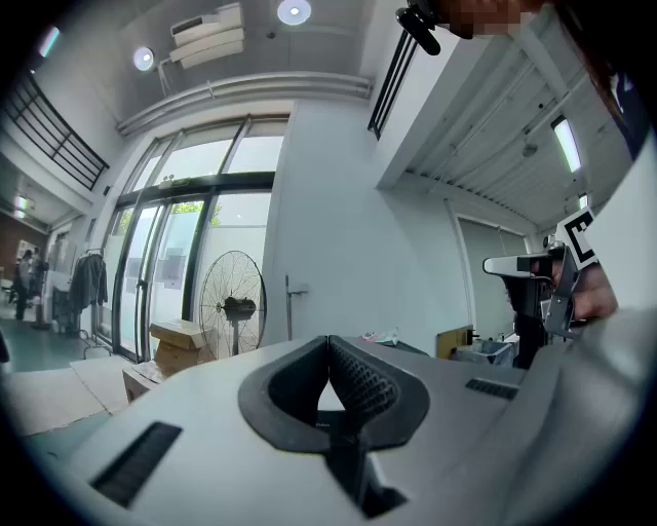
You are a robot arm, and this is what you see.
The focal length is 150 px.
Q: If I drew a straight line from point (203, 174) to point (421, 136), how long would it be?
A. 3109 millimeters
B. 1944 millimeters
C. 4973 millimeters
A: A
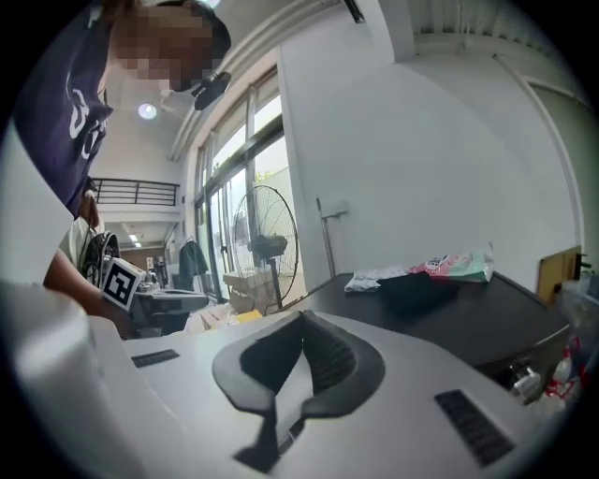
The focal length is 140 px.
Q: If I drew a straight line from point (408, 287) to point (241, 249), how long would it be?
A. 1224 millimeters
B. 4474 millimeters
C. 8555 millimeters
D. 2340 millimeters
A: D
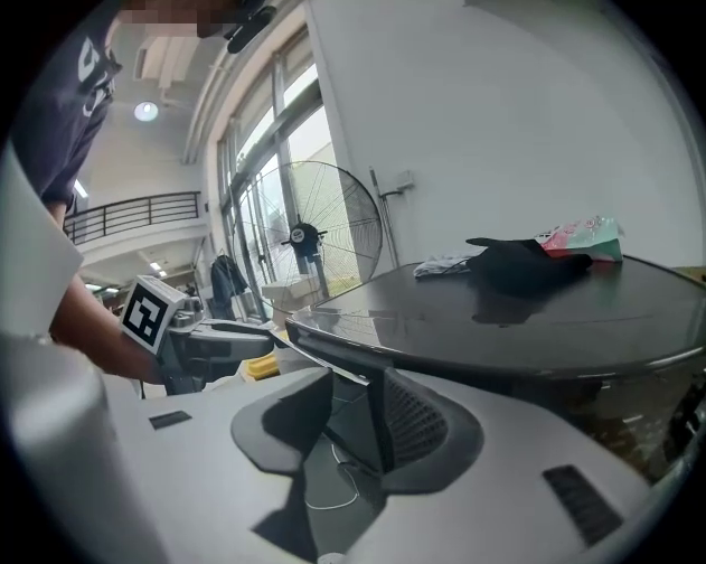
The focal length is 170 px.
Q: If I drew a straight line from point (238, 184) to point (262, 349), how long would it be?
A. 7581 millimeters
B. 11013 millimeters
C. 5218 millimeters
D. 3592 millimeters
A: D
